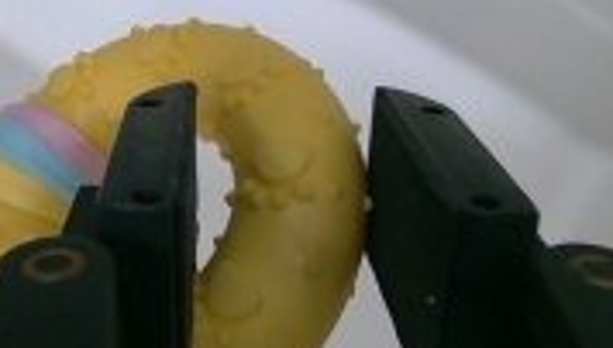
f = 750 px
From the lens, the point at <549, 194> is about 9.3 inches away.
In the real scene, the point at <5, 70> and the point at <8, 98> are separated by 0.4 inches, point to point.
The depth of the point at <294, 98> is 3.9 inches.
